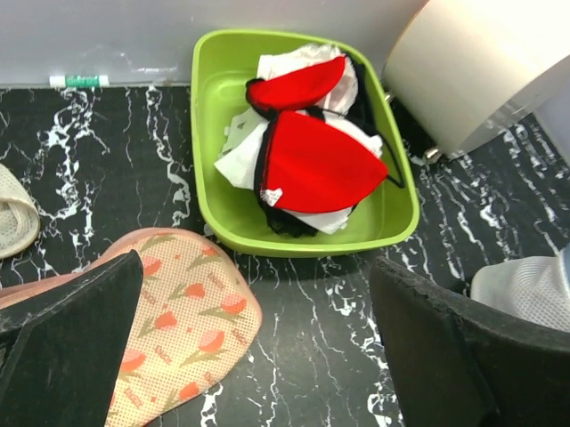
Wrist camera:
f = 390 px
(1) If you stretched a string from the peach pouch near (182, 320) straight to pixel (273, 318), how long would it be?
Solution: about 111 mm
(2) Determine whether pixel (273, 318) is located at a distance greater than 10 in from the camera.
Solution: yes
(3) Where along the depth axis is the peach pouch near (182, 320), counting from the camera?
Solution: about 401 mm
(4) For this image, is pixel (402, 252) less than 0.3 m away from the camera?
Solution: no
